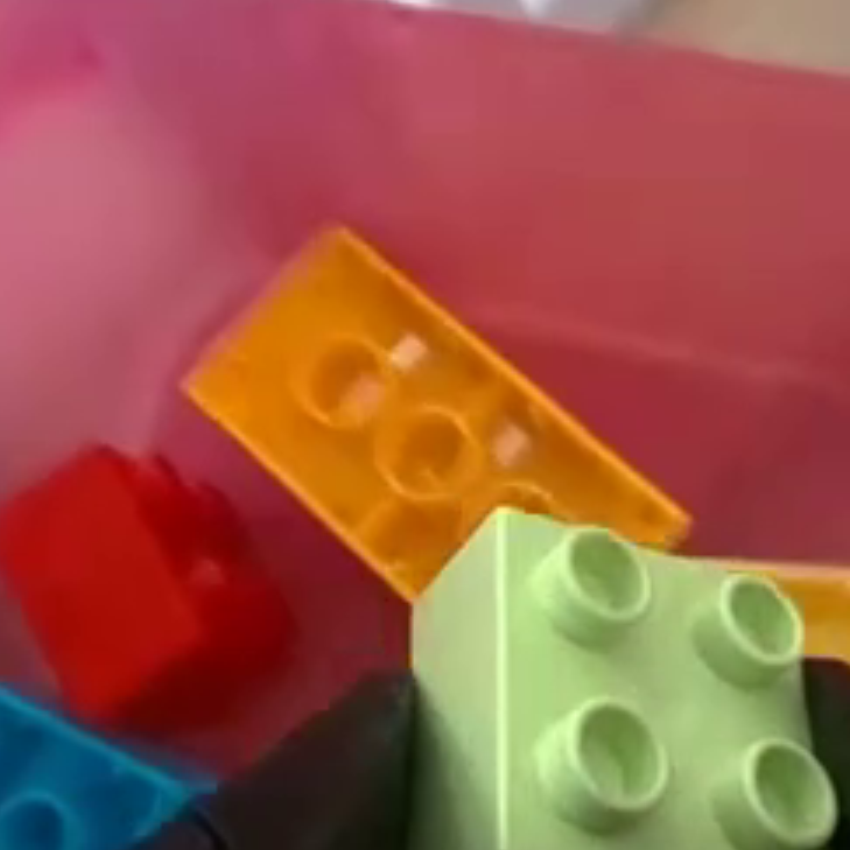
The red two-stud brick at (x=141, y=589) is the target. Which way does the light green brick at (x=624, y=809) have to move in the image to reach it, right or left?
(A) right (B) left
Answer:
B
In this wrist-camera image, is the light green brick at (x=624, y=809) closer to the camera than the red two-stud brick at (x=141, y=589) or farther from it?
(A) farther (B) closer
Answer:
B
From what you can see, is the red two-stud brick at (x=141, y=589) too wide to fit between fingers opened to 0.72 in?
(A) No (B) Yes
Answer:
B
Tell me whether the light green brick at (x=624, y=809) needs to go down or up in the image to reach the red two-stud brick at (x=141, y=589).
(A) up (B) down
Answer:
A
